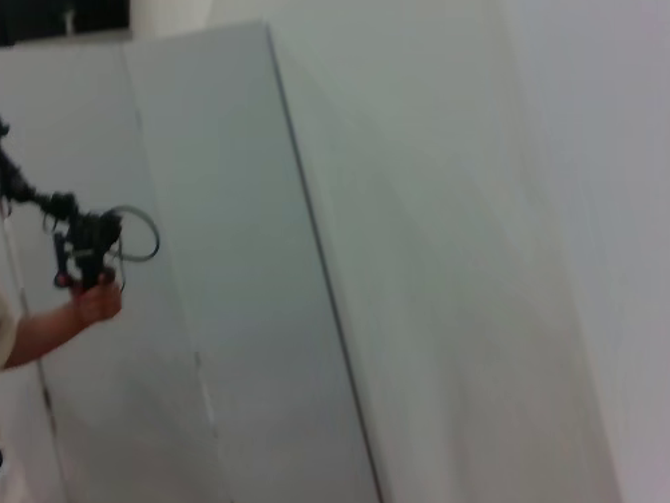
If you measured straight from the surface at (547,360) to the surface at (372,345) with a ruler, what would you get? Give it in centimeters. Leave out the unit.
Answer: 57
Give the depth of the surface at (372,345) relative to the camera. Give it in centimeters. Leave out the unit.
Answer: 158
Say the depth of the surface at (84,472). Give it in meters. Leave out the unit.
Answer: 1.67
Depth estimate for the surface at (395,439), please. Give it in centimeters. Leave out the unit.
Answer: 159
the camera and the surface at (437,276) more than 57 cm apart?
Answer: Yes
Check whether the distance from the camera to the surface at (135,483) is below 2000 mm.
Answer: Yes
